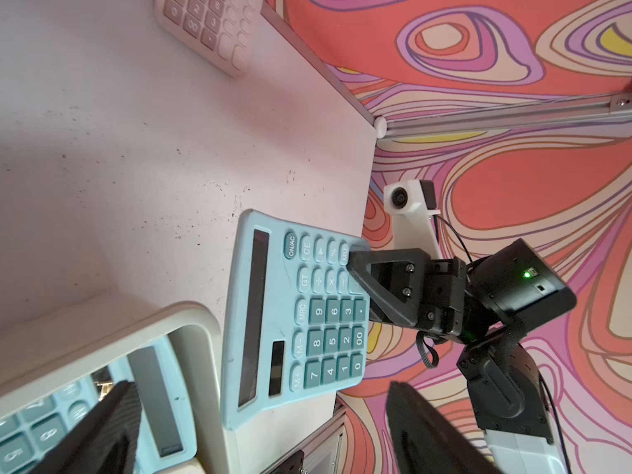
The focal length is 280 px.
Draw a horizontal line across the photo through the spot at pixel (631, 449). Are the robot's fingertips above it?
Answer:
yes
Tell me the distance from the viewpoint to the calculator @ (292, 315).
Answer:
0.198m
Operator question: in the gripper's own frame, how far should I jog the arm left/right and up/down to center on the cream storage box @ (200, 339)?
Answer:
left 0.057m / down 0.063m
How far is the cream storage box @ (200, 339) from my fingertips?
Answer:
0.123m
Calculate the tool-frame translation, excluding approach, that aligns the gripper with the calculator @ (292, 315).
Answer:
right 0.010m / down 0.045m
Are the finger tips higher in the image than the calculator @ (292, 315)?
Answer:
no
